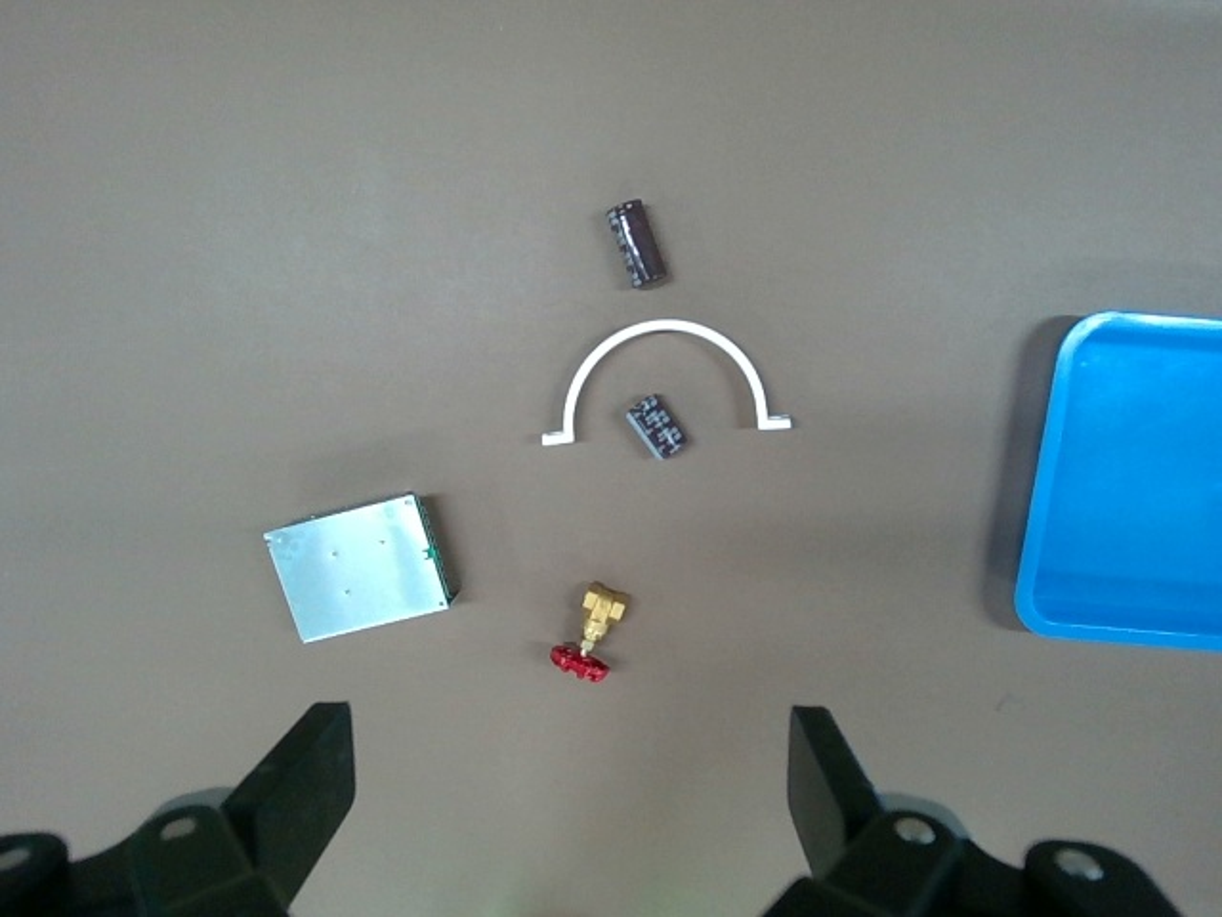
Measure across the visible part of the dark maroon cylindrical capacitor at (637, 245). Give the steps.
Actual size ≈ 6.2 cm
Opposite edges: (622, 203), (650, 282)
Size in pixels = √((650 − 622)² + (282 − 203)²) = 84 px
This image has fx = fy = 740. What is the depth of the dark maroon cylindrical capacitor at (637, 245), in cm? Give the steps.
Depth = focal length × actual size ÷ size in pixels = 740 × 6.2 ÷ 84 = 54.6 cm
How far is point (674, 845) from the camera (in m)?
0.678
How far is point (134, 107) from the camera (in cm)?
57.5
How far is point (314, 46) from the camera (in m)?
0.564
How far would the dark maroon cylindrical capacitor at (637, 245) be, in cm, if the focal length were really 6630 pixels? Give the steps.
Depth = focal length × actual size ÷ size in pixels = 6630 × 6.2 ÷ 84 = 489.4 cm
